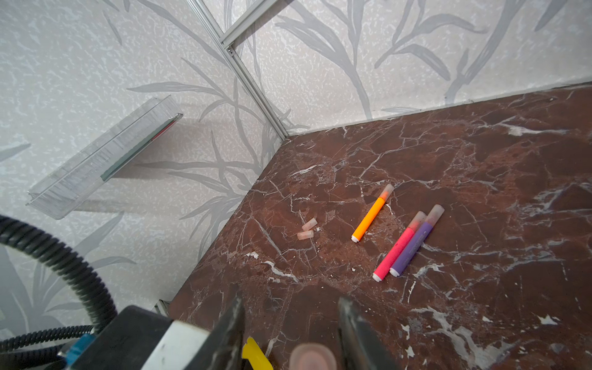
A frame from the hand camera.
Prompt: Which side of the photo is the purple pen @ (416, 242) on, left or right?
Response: Right

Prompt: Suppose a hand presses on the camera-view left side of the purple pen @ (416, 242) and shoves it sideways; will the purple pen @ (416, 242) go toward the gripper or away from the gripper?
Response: Away from the gripper

